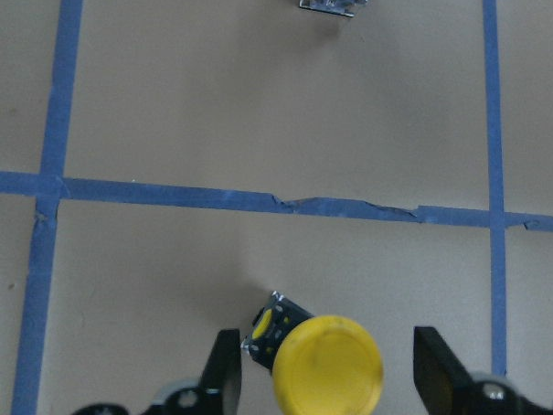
depth of the yellow button at <327, 371>
14.0 cm
